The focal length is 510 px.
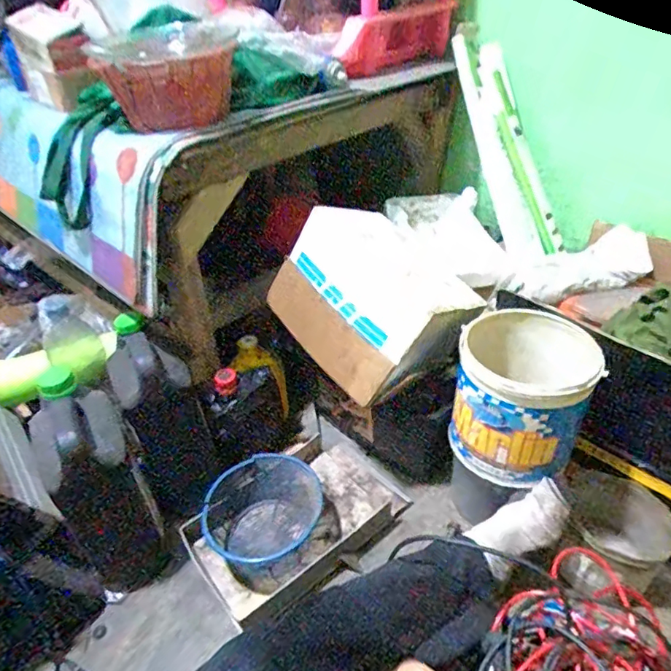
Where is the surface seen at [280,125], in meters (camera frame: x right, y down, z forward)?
(-0.084, -0.321, 0.772)

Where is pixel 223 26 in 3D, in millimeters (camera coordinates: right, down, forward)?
(-158, -437, 716)

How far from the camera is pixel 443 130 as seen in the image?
1059 mm

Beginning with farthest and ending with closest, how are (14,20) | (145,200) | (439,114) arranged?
(439,114) > (14,20) > (145,200)

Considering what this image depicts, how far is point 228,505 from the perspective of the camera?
2.811 ft

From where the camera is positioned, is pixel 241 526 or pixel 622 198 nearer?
pixel 241 526

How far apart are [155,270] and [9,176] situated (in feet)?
1.926

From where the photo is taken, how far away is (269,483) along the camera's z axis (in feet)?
2.906

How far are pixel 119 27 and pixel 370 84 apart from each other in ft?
1.413

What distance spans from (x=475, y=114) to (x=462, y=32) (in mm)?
145

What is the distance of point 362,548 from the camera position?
2.680ft

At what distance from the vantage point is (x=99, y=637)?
75.7cm

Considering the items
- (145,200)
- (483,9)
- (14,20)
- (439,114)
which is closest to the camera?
(145,200)

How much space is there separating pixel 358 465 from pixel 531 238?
1.819ft

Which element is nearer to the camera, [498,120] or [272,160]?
[272,160]

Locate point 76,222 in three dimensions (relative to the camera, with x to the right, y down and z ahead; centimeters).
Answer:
(-39.9, -17.4, 78.0)

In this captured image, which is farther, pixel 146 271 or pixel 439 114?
pixel 439 114

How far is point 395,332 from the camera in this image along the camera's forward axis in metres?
0.733

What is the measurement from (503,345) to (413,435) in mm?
245

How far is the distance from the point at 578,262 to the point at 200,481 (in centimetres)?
80.8

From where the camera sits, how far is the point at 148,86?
63.9 cm

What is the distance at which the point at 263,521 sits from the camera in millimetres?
883

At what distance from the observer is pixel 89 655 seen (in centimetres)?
73.5
